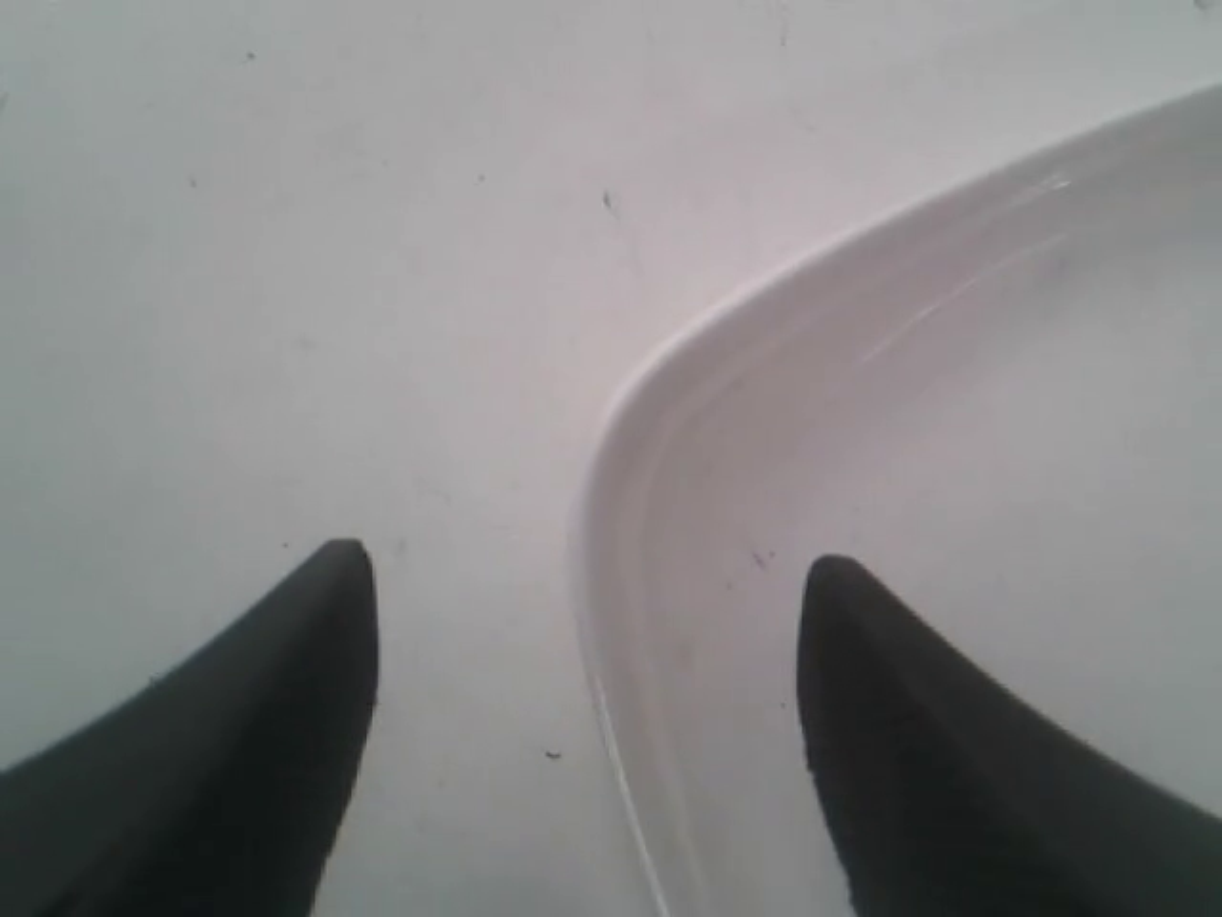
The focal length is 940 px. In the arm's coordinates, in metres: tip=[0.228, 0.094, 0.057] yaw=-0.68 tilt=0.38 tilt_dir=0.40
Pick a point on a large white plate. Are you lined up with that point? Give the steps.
Large white plate: pixel (969, 400)
Where the gripper would land: (541, 578)
Error right in the image: about 0.089 m
Error up in the image: about 0.035 m
Image right, in the arm's axes = (cos(yaw), sin(yaw)) = (cos(-0.68), sin(-0.68)) = (0.778, -0.629)
Image up, in the arm's axes = (-sin(yaw), cos(yaw)) = (0.629, 0.778)
Move = error right * image right + error up * image up = 0.089 * (0.778, -0.629) + 0.035 * (0.629, 0.778) = (0.091, -0.029) m
New position = tip + move = (0.228, 0.094) + (0.091, -0.029) = (0.319, 0.065) m
Length of the move = sqrt(0.091^2 + (-0.029)^2) = 0.096 m
Lined up (within 0.02 m)? 0.096 >= 0.02, so no
